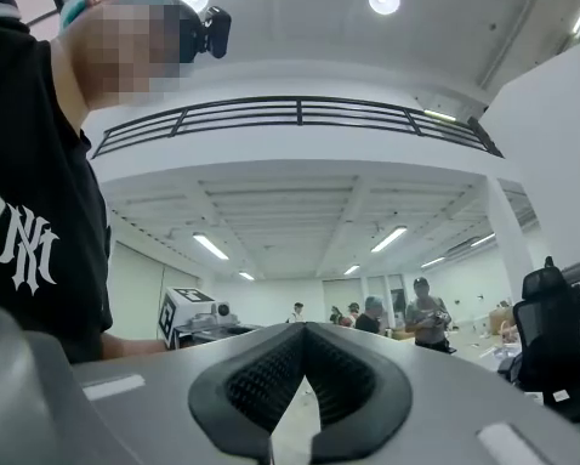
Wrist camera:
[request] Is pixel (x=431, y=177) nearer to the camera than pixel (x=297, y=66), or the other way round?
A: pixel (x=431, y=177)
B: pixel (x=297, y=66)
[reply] A
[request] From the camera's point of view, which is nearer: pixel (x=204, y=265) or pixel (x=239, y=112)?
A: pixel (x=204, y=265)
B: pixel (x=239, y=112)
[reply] B
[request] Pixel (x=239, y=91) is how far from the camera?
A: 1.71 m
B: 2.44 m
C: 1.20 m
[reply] B
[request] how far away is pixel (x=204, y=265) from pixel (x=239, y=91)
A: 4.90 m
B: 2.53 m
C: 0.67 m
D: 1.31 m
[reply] A
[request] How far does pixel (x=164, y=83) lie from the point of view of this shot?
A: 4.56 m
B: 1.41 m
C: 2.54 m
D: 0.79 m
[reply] C
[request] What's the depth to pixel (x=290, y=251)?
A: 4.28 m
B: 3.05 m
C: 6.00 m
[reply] A
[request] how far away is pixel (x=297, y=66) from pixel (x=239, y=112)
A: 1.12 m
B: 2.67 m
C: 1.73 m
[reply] C
